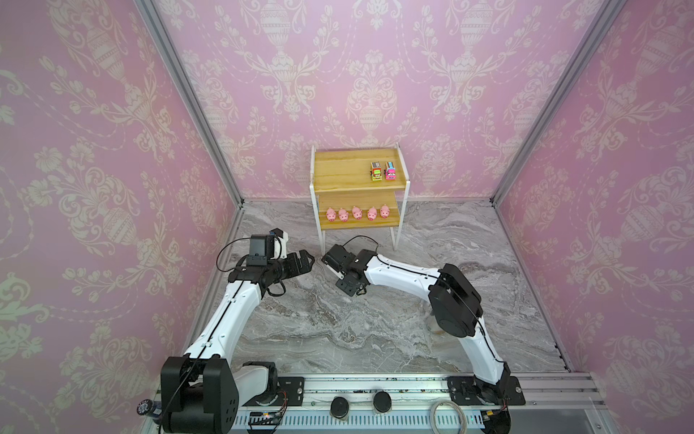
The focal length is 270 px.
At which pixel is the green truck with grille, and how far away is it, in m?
(376, 171), 0.810 m
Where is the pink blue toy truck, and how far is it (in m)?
(390, 172), 0.811 m
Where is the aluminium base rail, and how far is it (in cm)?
(264, 391), 64.0 cm
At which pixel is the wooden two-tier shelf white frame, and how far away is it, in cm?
(356, 187), 81.2 cm
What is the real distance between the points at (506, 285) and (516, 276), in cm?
6.4
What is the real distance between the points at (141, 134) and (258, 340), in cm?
67.4
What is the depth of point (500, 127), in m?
0.996
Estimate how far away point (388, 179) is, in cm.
81.9
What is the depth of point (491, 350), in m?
0.608
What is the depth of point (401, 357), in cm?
81.6
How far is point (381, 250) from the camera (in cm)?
107.0
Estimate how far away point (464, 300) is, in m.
0.557
